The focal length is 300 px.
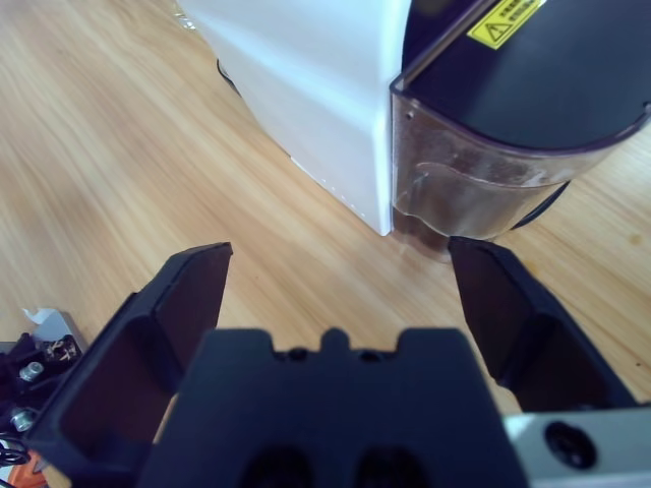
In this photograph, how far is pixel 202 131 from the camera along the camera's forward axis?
335mm

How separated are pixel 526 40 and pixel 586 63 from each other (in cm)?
2.1

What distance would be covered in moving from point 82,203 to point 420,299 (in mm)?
381

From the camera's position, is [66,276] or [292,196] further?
[66,276]

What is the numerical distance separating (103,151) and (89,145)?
0.026 meters

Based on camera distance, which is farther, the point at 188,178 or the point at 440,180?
the point at 188,178

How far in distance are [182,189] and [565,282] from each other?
36.4 cm

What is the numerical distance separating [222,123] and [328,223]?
173 mm

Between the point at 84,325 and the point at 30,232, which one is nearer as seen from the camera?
the point at 84,325

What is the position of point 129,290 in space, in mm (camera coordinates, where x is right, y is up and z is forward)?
(-205, -32, 302)

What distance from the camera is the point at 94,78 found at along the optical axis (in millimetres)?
390

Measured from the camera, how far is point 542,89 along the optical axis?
9.5 centimetres

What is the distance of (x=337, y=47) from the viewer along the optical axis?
11.0cm

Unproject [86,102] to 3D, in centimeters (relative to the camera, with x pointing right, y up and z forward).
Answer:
(-31.9, 20.2, 38.2)

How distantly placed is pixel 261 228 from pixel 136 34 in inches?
13.88

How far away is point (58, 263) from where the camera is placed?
0.326 m

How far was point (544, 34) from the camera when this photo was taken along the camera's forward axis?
9.9 centimetres

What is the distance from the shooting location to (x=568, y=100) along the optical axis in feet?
0.304

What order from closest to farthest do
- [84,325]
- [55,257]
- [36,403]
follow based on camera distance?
[36,403] → [84,325] → [55,257]

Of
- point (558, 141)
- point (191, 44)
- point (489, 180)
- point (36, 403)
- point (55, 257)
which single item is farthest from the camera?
point (191, 44)

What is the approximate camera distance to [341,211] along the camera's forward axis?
283mm

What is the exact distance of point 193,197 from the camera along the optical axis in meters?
0.316

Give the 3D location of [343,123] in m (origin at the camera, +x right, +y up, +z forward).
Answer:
(0.004, 0.064, 0.143)
